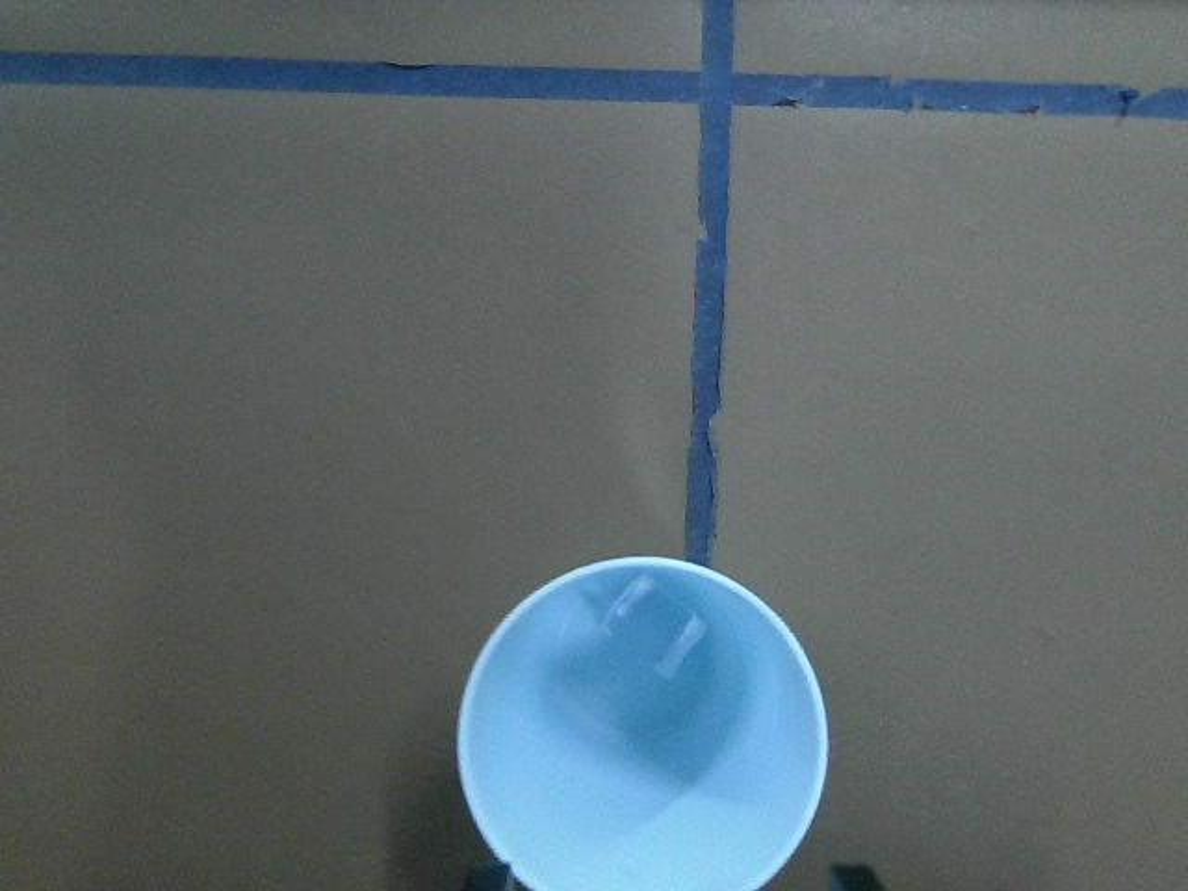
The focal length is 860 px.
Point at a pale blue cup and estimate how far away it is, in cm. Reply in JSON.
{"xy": [645, 741], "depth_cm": 25.3}
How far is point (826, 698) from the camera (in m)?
0.26
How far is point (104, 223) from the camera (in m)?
0.26
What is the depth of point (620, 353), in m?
0.26
